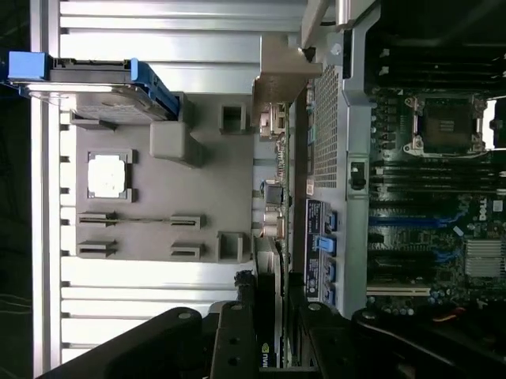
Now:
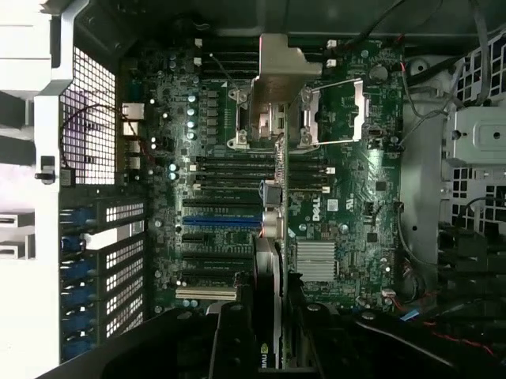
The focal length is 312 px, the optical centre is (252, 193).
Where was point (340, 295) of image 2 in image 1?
[503, 289]
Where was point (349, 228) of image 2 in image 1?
out of view
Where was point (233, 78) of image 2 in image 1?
[410, 87]
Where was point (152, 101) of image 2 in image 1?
hidden
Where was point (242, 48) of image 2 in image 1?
[418, 58]
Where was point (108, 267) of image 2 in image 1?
hidden
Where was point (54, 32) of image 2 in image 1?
[347, 45]
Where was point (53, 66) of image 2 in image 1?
[344, 77]
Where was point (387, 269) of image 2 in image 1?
out of view
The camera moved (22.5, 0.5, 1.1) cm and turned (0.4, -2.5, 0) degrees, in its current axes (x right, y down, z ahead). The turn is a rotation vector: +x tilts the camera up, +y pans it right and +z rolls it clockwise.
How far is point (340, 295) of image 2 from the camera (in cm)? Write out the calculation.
Match in image 1: (503, 289)
Lens distortion: small
Corrected for the turn = (503, 289) rotated by (-0.4, 2.5, 0) degrees = (527, 295)
Parallax in x = 527 - 340 = 187 px
Pixels from centre = 527 - 252 = 275 px
Depth = (focal length * move right - pixels from centre * move ahead) / parallax = (312 * 22.5 - 275 * 1.1) / 187 = (7020 - 302.5) / 187 = 6717.5 / 187 = 35.9 cm
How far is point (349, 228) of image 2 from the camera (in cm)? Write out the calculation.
Match in image 1: out of view, so can't triangulate
Estimated depth ≈ 34.7 cm
